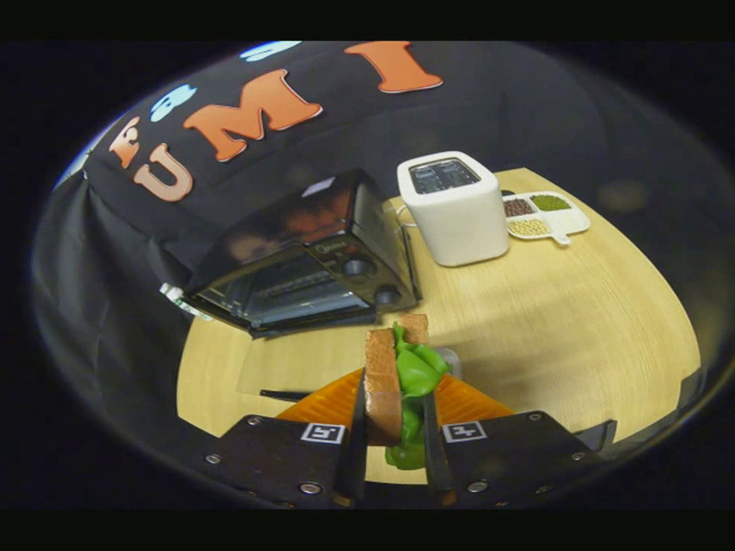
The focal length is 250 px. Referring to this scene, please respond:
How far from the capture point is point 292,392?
1.162 ft

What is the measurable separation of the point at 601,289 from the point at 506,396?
20.0cm

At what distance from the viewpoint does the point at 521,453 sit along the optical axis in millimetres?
45

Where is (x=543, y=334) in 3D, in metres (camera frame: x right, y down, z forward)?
(0.199, 0.076, 0.229)

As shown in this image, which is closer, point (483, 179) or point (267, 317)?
point (483, 179)

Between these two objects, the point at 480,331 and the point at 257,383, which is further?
the point at 257,383

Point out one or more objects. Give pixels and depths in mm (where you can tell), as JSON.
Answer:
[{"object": "sandwich", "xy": [383, 371], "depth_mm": 112}, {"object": "dark handle", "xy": [285, 396]}, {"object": "orange ridged plate", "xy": [327, 402], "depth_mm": 100}, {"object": "round wooden table", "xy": [549, 321], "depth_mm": 234}, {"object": "black toaster oven", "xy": [304, 256]}, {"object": "white slot toaster", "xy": [453, 207], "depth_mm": 277}]

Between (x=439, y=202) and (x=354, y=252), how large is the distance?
0.12 metres

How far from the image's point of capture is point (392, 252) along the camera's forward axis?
314 mm

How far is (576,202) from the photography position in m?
0.32

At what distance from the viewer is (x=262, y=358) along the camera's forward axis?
44.9 cm

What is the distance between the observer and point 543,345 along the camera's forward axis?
220mm

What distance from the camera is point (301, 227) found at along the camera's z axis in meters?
0.30

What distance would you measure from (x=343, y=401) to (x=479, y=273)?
0.975 ft

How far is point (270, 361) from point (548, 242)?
1.759ft

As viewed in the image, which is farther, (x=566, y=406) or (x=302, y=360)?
(x=302, y=360)

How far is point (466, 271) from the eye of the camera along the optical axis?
0.35 metres

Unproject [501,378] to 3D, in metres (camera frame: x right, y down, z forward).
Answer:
(0.143, 0.129, 0.223)
